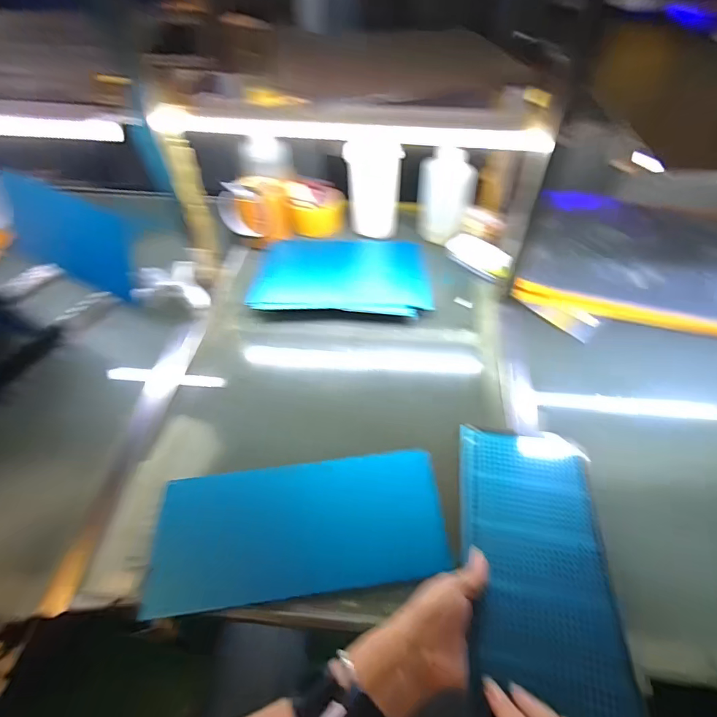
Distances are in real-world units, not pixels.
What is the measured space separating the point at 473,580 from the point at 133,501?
1.258 ft

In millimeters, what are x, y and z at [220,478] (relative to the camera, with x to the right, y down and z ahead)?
(-163, 142, 527)

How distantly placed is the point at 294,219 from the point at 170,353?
13.10 inches

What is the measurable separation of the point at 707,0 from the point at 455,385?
1.48 metres

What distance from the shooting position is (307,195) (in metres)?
0.80

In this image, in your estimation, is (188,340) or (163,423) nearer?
(163,423)

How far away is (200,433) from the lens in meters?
0.56

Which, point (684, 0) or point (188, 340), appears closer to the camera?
point (188, 340)

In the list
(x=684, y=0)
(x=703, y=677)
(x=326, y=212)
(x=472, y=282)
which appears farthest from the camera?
(x=684, y=0)

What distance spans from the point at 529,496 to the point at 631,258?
21.37 inches

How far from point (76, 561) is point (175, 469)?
128 mm

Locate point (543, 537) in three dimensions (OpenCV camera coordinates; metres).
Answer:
(0.199, 0.189, 0.453)

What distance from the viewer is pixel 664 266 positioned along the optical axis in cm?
74.8

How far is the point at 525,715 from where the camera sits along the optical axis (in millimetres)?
317

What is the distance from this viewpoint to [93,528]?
0.50 m

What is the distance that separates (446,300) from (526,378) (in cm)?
18.5

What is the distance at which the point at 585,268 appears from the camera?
800 mm

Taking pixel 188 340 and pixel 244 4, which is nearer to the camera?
pixel 188 340

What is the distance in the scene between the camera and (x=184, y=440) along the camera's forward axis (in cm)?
55.8

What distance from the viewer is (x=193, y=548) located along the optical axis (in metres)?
0.48

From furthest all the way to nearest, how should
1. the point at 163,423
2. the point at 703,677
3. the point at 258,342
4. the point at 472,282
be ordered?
the point at 472,282, the point at 258,342, the point at 163,423, the point at 703,677

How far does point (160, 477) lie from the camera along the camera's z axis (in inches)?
20.91

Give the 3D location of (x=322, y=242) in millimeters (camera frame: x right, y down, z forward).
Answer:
(-69, -230, 845)
